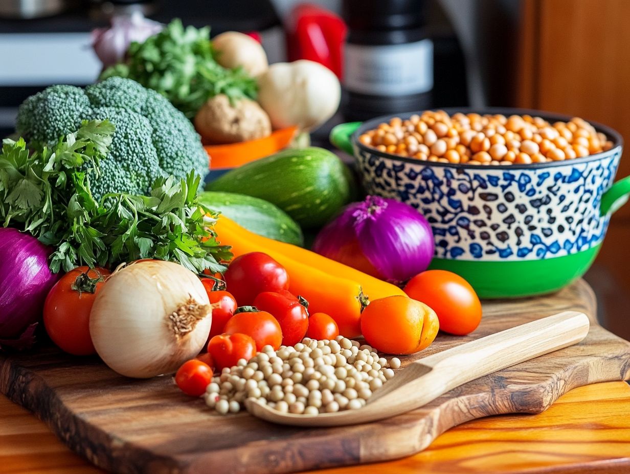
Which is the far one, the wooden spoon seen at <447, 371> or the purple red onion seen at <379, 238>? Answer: That would be the purple red onion.
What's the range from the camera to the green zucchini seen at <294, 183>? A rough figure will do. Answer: Roughly 41 in.
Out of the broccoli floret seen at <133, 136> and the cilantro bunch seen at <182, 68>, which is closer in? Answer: Closer: the broccoli floret
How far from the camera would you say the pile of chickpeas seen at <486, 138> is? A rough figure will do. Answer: About 37 in from the camera.
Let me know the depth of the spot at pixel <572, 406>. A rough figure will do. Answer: Somewhere near 32 in.
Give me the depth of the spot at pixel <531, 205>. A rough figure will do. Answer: Roughly 36 in from the viewpoint.
